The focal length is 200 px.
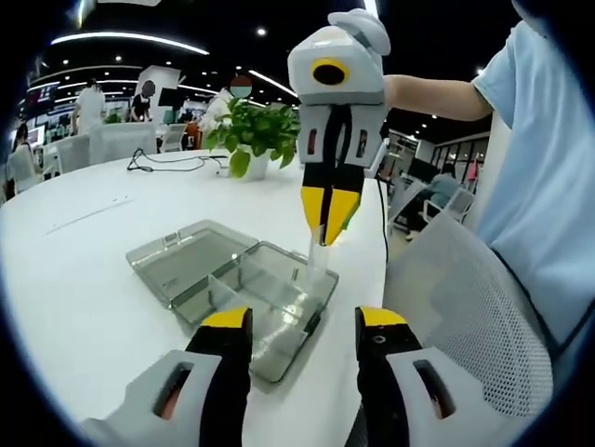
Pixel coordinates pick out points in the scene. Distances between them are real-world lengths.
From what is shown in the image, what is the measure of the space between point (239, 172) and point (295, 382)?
60.9cm

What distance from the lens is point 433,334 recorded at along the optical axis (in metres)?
0.188

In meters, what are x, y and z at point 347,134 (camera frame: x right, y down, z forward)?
(0.039, -0.077, 0.157)

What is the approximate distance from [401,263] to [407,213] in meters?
2.731

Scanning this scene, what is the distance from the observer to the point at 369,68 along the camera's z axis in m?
0.100

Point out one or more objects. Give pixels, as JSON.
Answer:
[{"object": "short clear divider", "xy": [316, 265]}]

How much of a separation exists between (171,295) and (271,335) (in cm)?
11.3

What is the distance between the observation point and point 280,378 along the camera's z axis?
0.107m

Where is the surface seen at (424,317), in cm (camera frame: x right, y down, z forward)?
(17.3, 13.4, 21.6)

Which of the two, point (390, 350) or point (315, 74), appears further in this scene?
point (315, 74)

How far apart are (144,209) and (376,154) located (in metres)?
0.446

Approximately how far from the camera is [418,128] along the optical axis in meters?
4.568

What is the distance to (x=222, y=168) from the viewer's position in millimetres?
751

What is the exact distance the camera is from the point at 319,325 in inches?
8.32

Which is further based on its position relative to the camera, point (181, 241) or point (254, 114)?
point (254, 114)

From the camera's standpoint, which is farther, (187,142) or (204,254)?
(187,142)

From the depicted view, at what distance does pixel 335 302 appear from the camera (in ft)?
0.833

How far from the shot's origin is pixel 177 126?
6.984 feet
